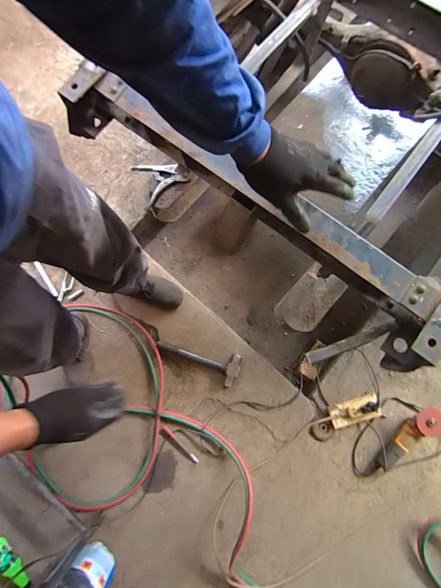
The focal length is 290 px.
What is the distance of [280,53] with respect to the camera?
110.3cm

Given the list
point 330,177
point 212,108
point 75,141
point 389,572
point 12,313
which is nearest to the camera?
point 212,108

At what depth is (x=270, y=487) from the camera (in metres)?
1.101

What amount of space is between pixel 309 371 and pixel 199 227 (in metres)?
0.843

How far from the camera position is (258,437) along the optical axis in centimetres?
113.6

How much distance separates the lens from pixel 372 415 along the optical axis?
109.5 cm

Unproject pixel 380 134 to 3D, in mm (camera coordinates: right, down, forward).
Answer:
(832, -824, 1521)

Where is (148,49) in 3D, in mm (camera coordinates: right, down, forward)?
(-68, -231, 283)

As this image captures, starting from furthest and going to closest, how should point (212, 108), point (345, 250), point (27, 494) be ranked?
point (27, 494), point (345, 250), point (212, 108)

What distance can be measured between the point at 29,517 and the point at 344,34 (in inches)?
82.38

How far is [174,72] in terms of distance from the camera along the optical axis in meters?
0.302

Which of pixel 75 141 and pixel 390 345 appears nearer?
pixel 390 345

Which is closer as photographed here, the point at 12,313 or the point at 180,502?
the point at 12,313

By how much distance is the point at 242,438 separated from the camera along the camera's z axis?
1.141 m

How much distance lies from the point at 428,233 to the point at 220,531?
5.057ft

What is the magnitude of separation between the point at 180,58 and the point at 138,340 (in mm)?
1083

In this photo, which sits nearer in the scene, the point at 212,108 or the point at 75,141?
the point at 212,108

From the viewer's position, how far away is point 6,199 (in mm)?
447

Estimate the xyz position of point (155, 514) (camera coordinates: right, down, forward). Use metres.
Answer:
(-0.246, 0.844, 1.100)

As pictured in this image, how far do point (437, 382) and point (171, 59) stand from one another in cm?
140.8

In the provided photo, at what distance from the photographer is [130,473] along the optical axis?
1.124m

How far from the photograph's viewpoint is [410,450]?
1060 millimetres

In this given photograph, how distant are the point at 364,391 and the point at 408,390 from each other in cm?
18.4
